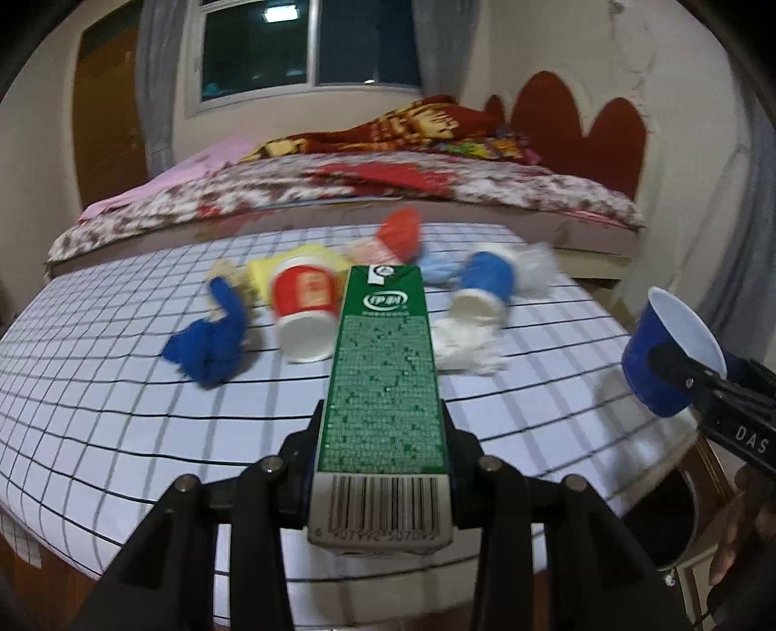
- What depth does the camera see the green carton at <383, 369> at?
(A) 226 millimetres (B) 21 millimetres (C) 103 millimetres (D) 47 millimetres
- C
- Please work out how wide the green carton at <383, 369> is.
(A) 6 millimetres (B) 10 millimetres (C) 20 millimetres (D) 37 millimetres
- D
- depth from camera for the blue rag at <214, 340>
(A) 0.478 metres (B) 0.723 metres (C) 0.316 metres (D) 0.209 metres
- D
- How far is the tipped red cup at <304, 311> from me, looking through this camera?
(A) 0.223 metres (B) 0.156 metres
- A
